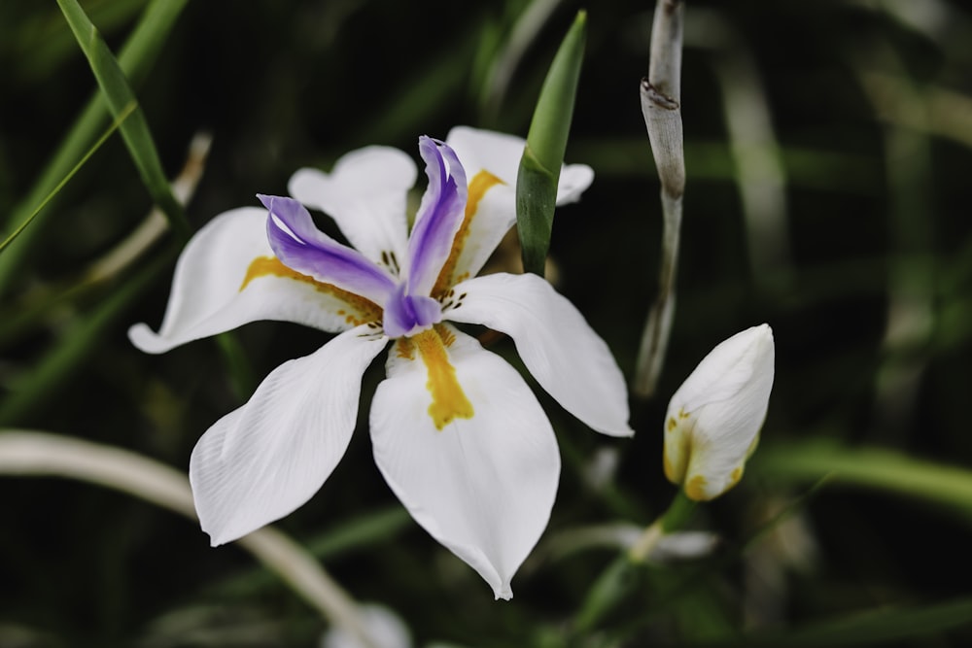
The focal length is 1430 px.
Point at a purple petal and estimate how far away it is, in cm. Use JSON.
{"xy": [435, 216], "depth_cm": 22.1}
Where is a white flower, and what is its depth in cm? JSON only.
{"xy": [429, 364], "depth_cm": 21.7}
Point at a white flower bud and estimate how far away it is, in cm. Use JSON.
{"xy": [719, 415], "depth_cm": 21.6}
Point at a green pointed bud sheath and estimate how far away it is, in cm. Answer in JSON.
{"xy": [547, 149], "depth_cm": 20.7}
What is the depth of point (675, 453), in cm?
22.9
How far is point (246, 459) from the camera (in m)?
0.205
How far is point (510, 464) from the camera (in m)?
0.202
